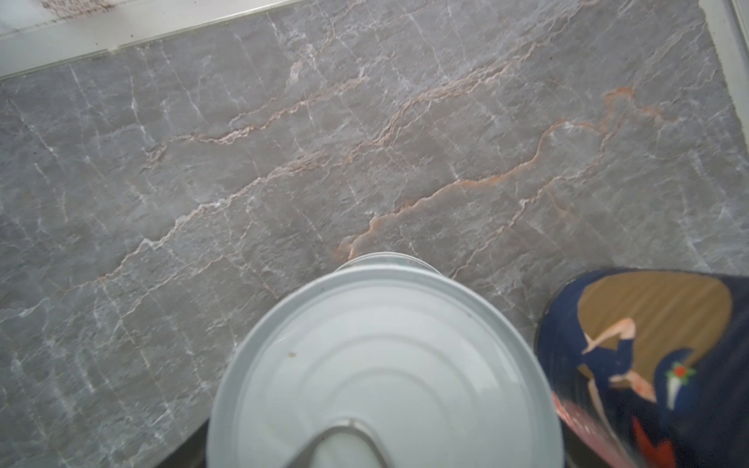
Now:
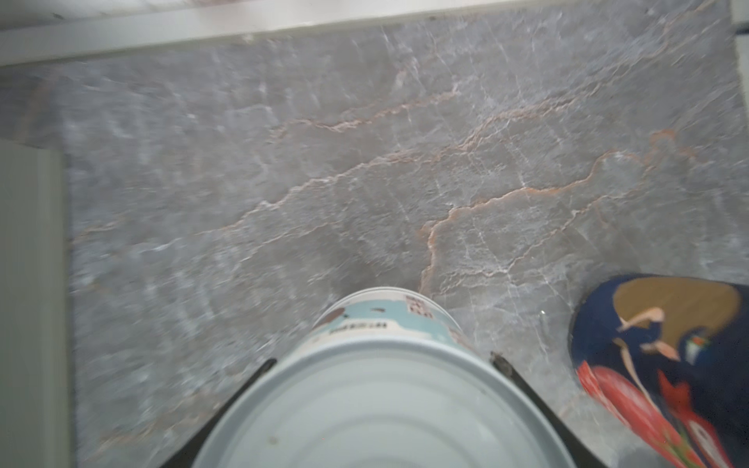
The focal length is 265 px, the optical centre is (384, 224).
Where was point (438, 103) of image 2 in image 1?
[343, 94]
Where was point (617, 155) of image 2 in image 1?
[566, 125]
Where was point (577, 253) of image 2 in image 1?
[532, 252]
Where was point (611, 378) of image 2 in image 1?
[581, 417]
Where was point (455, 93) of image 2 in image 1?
[362, 78]
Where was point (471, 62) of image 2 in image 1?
[377, 40]
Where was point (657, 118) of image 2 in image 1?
[609, 75]
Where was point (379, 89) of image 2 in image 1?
[271, 87]
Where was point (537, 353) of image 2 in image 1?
hidden
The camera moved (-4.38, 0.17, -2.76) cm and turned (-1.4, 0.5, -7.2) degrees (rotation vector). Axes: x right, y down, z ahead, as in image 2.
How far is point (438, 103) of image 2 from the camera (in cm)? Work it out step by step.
Same point in image 1: (343, 94)
Lens distortion: small, but non-square pixels can throw off triangulation
Depth: about 15.1 cm
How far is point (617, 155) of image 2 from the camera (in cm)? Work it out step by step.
Same point in image 1: (566, 125)
Lens distortion: small
With the camera's turn undone = (566, 125) rotated by (1.4, -0.5, 7.2) degrees = (575, 142)
Disparity in x = 575 - 617 = -42 px
Pixels from centre = 575 - 384 = 191 px
Depth = (focal length * move right - pixels from centre * move ahead) / disparity = (265 * (-4.38) - 191 * (-2.76)) / (-42) = (-1160.7 - (-527.16)) / (-42) = -633.54 / (-42) = 15.1 cm
